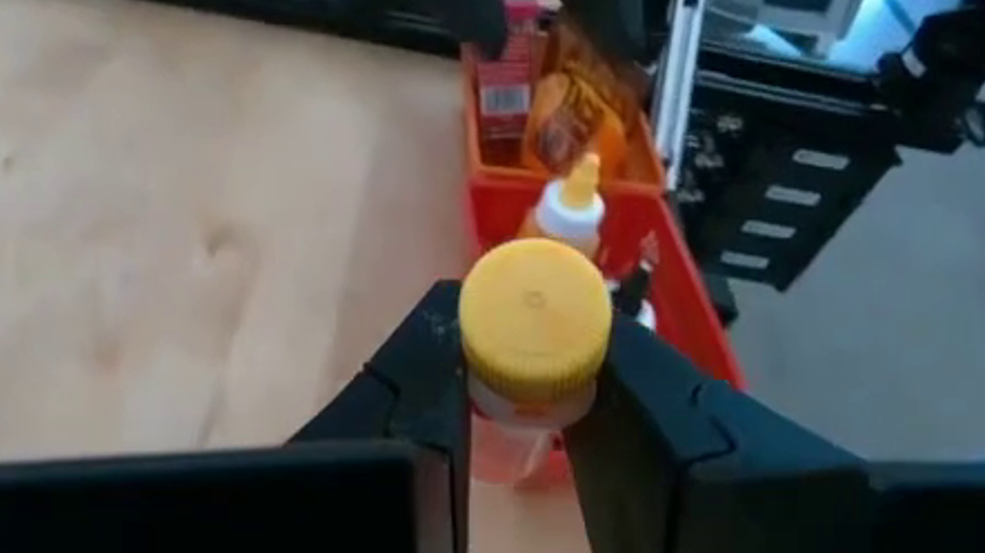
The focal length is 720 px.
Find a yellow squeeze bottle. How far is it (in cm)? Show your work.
Position in the image: (568, 212)
Edge pixels: (543, 191), (602, 209)
Apparent size = sqrt((602 - 543)^2 + (209 - 191)^2) = 62 px
Actual size: about 2.7 cm
Distance = focal length * actual size / apparent size = 720 * 2.7 / 62 = 31.4 cm
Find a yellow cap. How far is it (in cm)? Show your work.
Position in the image: (534, 307)
Edge pixels: (535, 238), (535, 400)
Apparent size = 400 - 238 = 162 px
Actual size: about 1.9 cm
Distance = focal length * actual size / apparent size = 720 * 1.9 / 162 = 8.4 cm
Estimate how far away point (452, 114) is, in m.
0.510
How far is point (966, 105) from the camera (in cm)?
56.0
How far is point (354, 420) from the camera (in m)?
0.065
